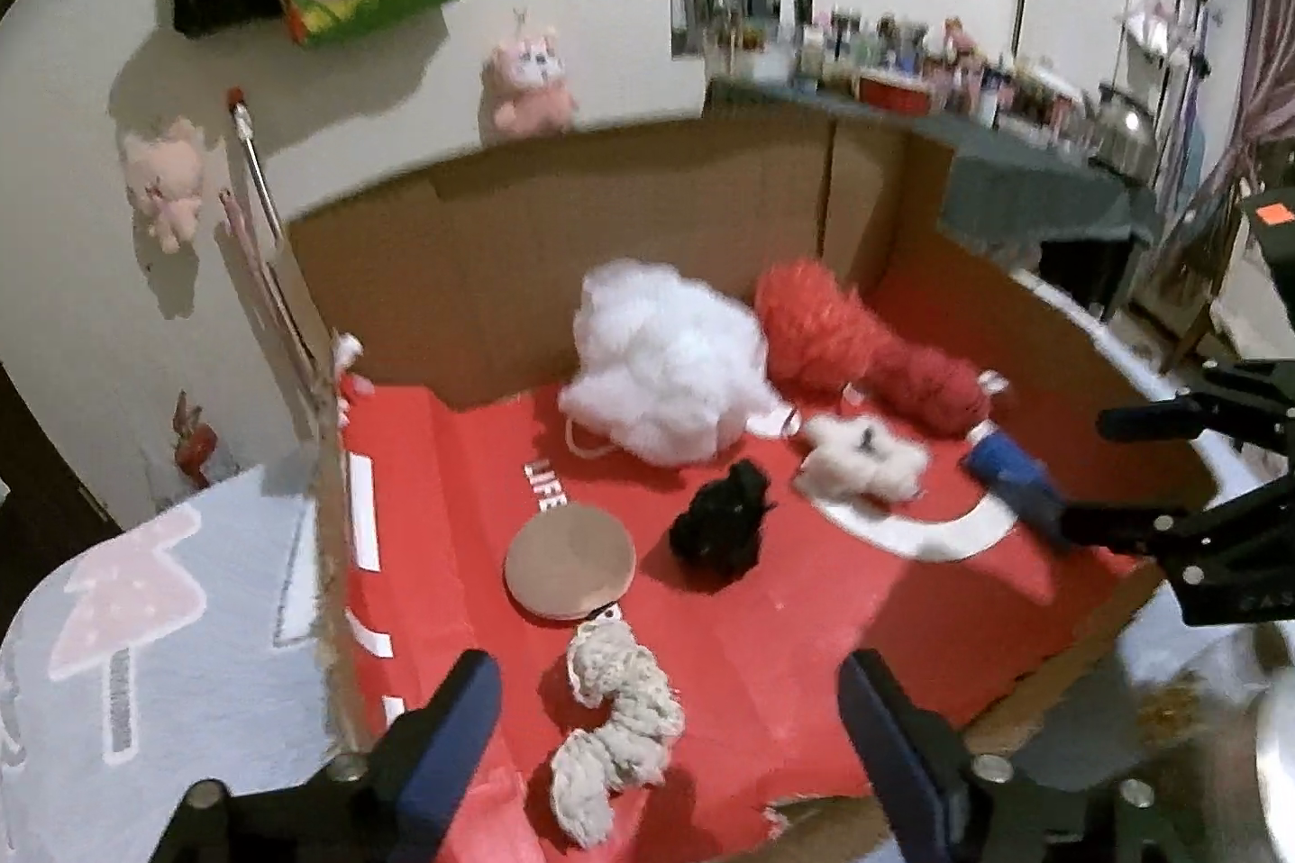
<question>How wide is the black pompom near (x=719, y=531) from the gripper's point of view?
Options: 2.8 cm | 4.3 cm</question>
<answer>4.3 cm</answer>
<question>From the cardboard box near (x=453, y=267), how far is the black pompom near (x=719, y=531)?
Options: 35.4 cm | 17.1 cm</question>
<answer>17.1 cm</answer>
